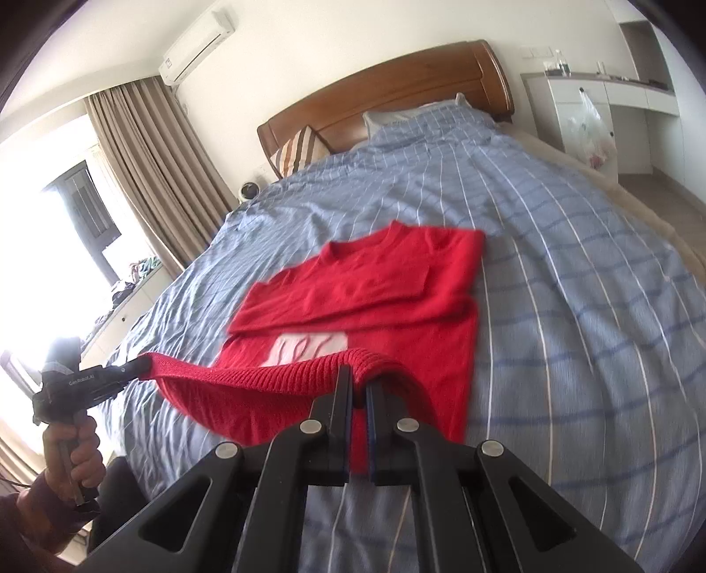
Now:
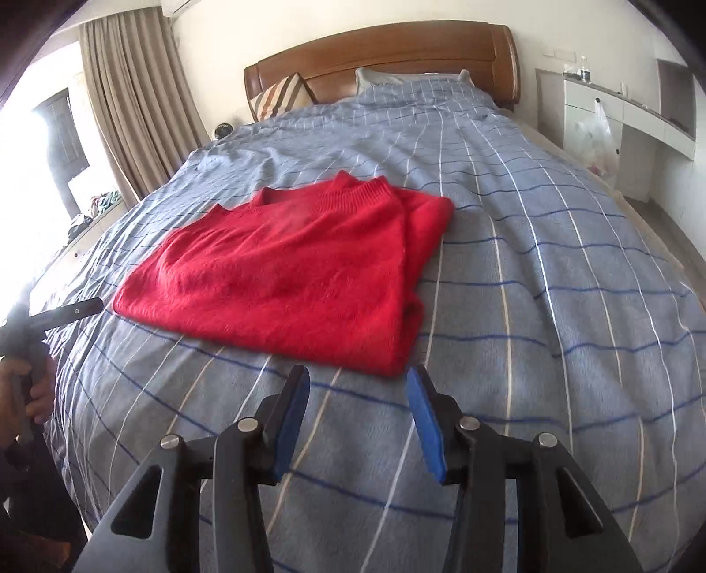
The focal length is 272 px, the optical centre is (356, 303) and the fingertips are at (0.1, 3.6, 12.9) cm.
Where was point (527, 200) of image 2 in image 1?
[536, 217]
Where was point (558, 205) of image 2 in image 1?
[559, 215]
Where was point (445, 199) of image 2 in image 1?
[478, 230]
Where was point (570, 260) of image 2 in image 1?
[572, 255]
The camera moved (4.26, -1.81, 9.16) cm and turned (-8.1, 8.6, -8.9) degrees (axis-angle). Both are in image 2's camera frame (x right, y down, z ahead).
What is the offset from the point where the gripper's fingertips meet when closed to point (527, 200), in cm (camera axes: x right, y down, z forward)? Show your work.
In image 1: (536, 217)
Lens distortion: too large to triangulate
Depth by eye ≈ 23.2 cm
Right of the camera ≈ 18.3 cm
Down from the camera ≈ -11.0 cm
From the fingertips = (right, down, depth) - fingertips = (18.3, -11.0, 23.2) - (0.1, 3.6, 12.9) = (18.2, -14.6, 10.3) cm
If I closed now, would that point be between the fingertips? no
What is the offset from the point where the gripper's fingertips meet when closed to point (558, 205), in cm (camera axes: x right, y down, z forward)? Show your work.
In image 1: (559, 215)
Lens distortion: too large to triangulate
Depth by eye ≈ 20.4 cm
Right of the camera ≈ 20.4 cm
Down from the camera ≈ -9.9 cm
From the fingertips = (right, down, depth) - fingertips = (20.4, -9.9, 20.4) - (0.1, 3.6, 12.9) = (20.3, -13.5, 7.5) cm
If I closed now, would that point be between the fingertips? no
